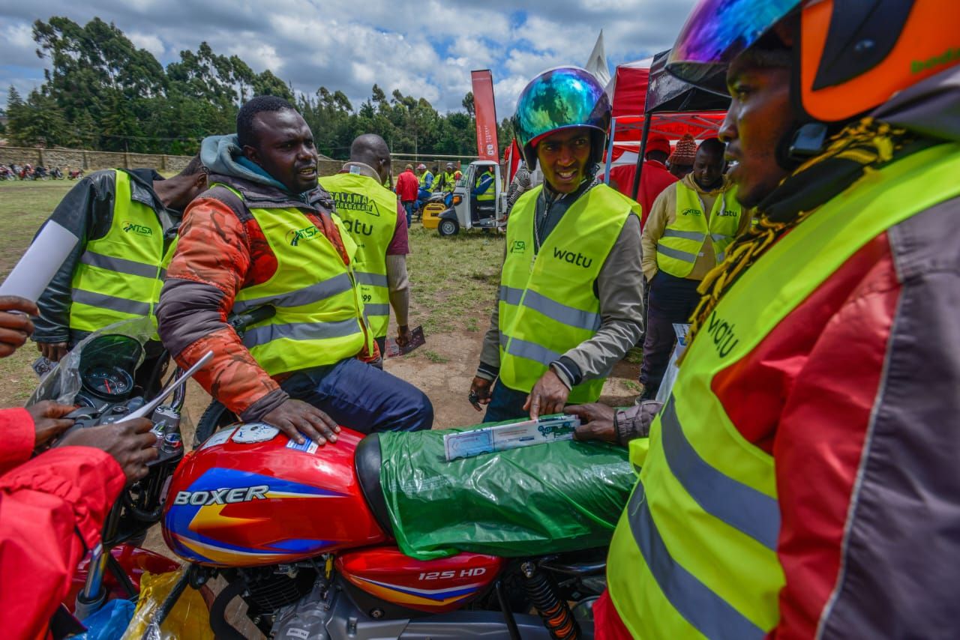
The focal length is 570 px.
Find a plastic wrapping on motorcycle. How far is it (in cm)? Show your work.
Pixel: (502, 497)
Edge pixels: (385, 495), (627, 497)
Size in the image = sqrt((627 - 385)^2 + (497 - 495)^2) = 242 px
True size: about 52.0 cm
Distance = focal length * true size / size in the image = 570 * 52.0 / 242 = 122.5 cm
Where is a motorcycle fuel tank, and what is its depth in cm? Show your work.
Pixel: (267, 500)
Edge pixels: (165, 506), (361, 494)
Size in the image = sqrt((361 - 165)^2 + (506 - 494)^2) = 196 px
True size: about 42.4 cm
Distance = focal length * true size / size in the image = 570 * 42.4 / 196 = 123.3 cm
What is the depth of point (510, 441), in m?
1.322
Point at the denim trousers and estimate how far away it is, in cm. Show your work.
Pixel: (363, 396)
Edge pixels: (286, 379), (432, 414)
Size in the image = sqrt((432 - 286)^2 + (414 - 379)^2) = 150 px
True size: about 42.1 cm
Distance = focal length * true size / size in the image = 570 * 42.1 / 150 = 160.0 cm
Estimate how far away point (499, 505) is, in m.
1.215
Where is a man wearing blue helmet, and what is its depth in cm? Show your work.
Pixel: (562, 260)
Edge pixels: (547, 413), (582, 70)
Size in the image = sqrt((582 - 547)^2 + (413 - 70)^2) = 345 px
True size: about 101.3 cm
Distance = focal length * true size / size in the image = 570 * 101.3 / 345 = 167.4 cm
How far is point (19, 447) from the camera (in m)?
1.068
